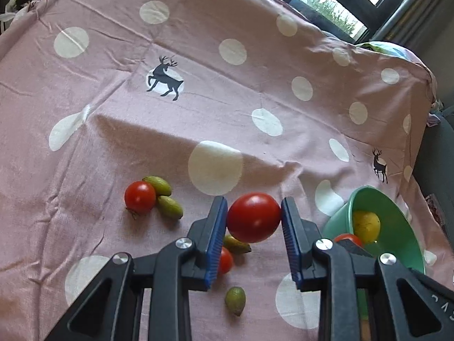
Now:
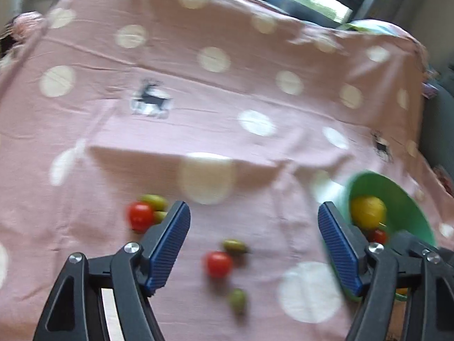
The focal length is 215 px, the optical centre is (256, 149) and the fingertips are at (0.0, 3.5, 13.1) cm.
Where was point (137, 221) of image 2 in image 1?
[138, 202]
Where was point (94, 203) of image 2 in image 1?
[93, 176]
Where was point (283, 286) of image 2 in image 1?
[279, 289]
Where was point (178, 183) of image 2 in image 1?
[183, 169]
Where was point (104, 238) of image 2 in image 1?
[98, 215]
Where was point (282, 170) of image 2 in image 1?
[288, 172]
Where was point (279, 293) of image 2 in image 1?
[275, 296]
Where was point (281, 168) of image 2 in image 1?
[287, 170]
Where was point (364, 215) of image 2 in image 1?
[361, 229]
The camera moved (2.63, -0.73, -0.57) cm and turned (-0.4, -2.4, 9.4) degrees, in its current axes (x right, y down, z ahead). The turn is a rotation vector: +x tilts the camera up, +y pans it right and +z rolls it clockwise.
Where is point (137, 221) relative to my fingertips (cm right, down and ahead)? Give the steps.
Match in image 1: (138, 202)
Lens distortion: too large to triangulate
Depth ≈ 17.8 cm
Right of the camera ≈ -11.6 cm
Down from the camera ≈ 7.0 cm
From the fingertips = (right, down, depth) - fingertips = (-11.6, 7.0, 17.8) - (0.0, 3.5, 13.1) = (-11.6, 3.5, 4.7) cm
Between the fingers? no
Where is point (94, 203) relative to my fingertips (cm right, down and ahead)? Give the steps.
Match in image 1: (93, 176)
Lens distortion: too large to triangulate
Depth ≈ 17.4 cm
Right of the camera ≈ -17.1 cm
Down from the camera ≈ 5.6 cm
From the fingertips = (right, down, depth) - fingertips = (-17.1, 5.6, 17.4) - (0.0, 3.5, 13.1) = (-17.1, 2.1, 4.3) cm
Between the fingers? no
